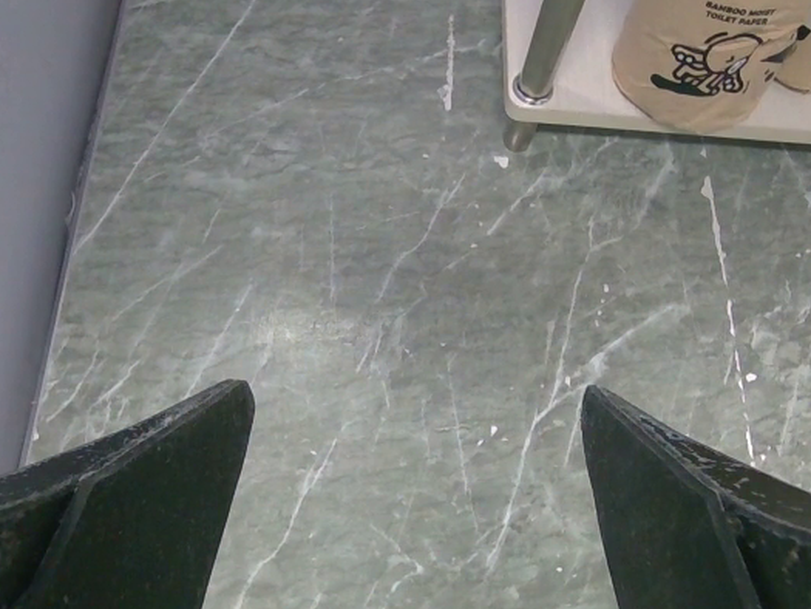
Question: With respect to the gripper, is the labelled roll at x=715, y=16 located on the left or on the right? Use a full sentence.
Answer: With the gripper as reference, the labelled roll at x=715, y=16 sits to the right.

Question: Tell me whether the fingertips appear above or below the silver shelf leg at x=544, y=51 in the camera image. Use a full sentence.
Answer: The fingertips appear below the silver shelf leg at x=544, y=51 in the camera image.

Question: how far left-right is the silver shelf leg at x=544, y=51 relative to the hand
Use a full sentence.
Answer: Measured sideways from the fingers, the position of the silver shelf leg at x=544, y=51 is 6.6 cm to the right.

